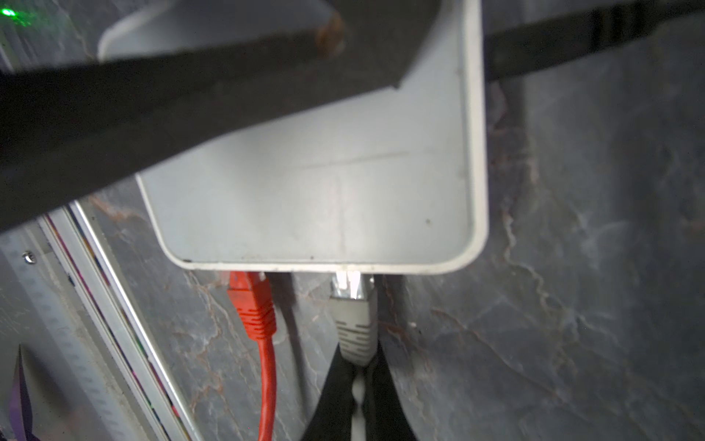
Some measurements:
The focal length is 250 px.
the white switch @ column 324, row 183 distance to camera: 6.1 cm
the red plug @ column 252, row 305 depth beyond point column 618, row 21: 4.1 cm
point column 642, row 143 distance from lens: 5.5 cm
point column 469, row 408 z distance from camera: 9.0 cm
